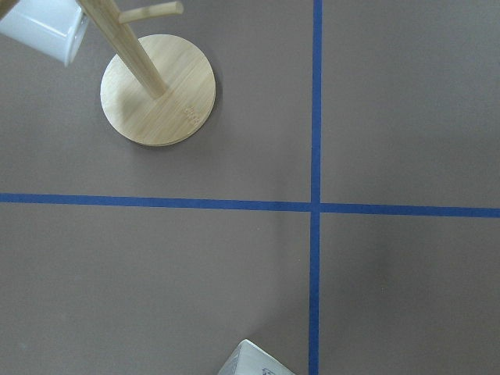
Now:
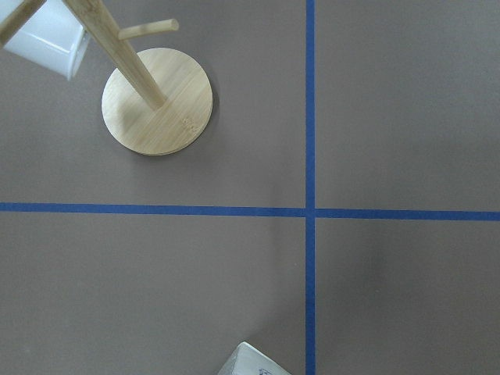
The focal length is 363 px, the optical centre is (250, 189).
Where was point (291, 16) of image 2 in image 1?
[298, 2]
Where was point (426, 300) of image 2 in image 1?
[433, 298]
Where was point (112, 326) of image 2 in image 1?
[111, 321]
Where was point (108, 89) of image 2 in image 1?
[107, 76]
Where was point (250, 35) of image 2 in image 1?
[255, 22]
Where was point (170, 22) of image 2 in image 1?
[174, 4]
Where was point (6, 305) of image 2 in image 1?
[1, 299]
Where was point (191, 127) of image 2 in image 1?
[193, 118]
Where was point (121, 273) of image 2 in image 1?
[120, 268]
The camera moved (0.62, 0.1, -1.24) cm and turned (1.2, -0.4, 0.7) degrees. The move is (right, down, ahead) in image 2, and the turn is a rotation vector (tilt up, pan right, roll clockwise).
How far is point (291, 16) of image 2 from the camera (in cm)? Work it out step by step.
Match in image 1: (298, 2)
Lens distortion: small
Without the rotation = (298, 2) rotated by (-1.2, 0.4, -0.7) degrees = (298, 11)
Shift in x = 298 − 291 = 7 px, too small to triangulate
Depth by eye ≈ 43.1 cm
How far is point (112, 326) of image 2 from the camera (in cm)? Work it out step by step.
Match in image 1: (111, 321)
Lens distortion: small
Without the rotation = (111, 321) rotated by (-1.2, 0.4, -0.7) degrees = (114, 331)
Shift in y = 331 − 326 = 5 px, too small to triangulate
Depth by eye ≈ 38.8 cm
